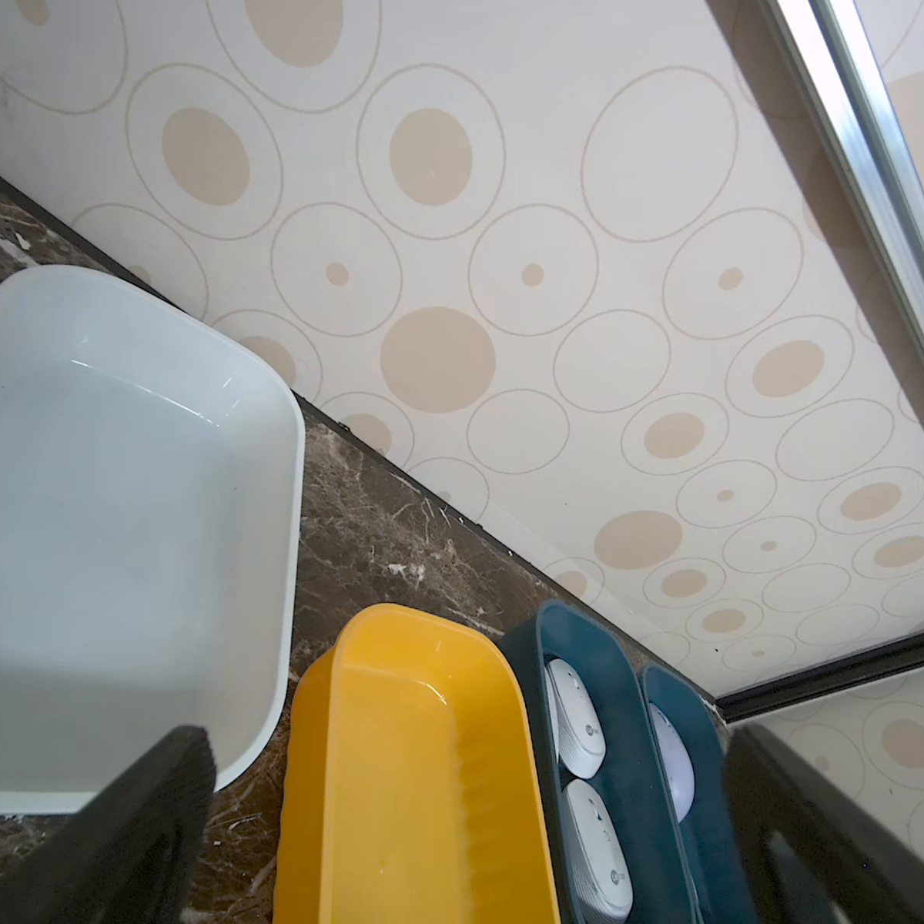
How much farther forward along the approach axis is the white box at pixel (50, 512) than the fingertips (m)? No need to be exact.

0.17 m

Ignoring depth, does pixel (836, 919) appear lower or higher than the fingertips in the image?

lower

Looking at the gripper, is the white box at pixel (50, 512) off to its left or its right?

left

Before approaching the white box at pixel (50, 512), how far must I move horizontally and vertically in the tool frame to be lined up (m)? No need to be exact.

0.22 m left, then 0.06 m down

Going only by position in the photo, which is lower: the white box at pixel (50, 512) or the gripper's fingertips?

the gripper's fingertips

